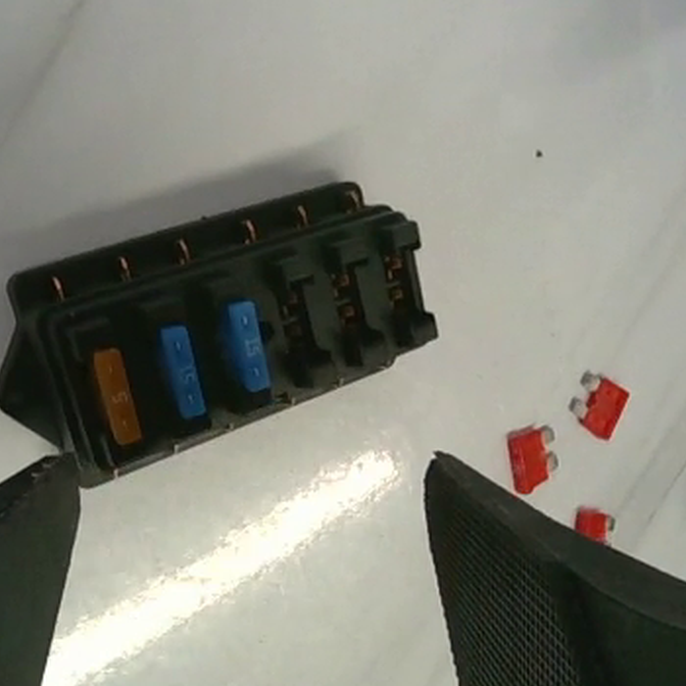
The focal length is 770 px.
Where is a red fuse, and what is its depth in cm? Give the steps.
Position in the image: (600, 408)
Edges: (587, 427), (609, 381)
Span in pixels = √((609 − 587)² + (427 − 381)²) = 51 px
Real span ≈ 1.8 cm
Depth = focal length × real span / span in pixels = 770 × 1.8 / 51 = 27.2 cm
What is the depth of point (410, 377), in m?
0.23
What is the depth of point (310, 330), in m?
0.18
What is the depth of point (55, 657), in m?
0.19
